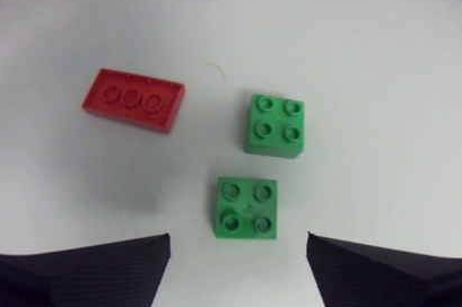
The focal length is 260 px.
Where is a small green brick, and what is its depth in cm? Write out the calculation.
Pixel: (246, 205)
Edge pixels: (215, 207), (277, 207)
Apparent size = 277 − 215 = 62 px
Actual size ≈ 3.1 cm
Depth = focal length × actual size ÷ apparent size = 260 × 3.1 ÷ 62 = 13.0 cm
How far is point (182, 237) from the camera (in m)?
0.14
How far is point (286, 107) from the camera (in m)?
0.14
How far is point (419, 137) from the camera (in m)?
0.17
